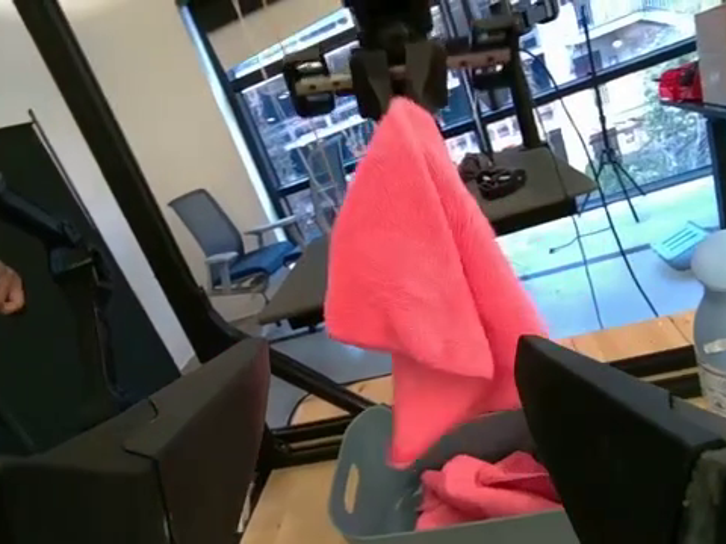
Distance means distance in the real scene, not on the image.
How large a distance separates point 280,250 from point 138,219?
2926mm

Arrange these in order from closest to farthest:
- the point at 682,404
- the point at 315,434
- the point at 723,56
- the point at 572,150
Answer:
the point at 682,404 → the point at 315,434 → the point at 723,56 → the point at 572,150

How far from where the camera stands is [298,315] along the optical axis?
114.5 cm

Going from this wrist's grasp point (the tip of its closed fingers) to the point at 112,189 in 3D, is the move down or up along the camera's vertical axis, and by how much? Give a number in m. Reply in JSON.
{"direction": "up", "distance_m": 0.119}

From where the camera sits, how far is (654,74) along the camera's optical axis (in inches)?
118.78

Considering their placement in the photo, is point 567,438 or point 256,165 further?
point 256,165

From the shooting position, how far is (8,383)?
1974 mm

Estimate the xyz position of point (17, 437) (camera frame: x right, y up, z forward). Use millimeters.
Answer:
(-1415, -677, 1951)

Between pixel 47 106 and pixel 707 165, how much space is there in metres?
4.082

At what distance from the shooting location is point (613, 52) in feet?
9.946

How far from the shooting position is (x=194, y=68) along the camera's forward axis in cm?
338.3

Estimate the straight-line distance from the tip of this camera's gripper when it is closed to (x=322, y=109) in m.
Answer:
0.348

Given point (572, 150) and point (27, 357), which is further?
point (572, 150)

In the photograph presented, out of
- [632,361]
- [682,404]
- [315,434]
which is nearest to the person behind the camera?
[682,404]

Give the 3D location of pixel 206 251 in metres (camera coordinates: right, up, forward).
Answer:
(-1.084, 0.142, 3.361)

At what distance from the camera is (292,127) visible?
3.615 meters

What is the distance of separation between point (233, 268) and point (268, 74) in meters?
1.425

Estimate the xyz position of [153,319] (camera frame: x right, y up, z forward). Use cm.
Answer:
(-134.5, -30.5, 310.3)

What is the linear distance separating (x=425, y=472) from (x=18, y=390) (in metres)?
2.099

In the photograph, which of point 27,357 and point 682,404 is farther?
point 27,357

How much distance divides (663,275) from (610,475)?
9.246 feet

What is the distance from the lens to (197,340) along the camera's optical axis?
0.653 metres

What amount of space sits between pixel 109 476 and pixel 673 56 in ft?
12.244

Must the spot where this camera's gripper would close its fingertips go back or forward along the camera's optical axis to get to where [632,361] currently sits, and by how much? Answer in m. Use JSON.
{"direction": "forward", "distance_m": 0.534}

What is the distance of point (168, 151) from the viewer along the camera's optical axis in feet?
11.446

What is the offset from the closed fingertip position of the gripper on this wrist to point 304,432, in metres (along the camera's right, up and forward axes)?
(-0.098, -0.229, 0.642)

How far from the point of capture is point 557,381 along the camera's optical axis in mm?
89
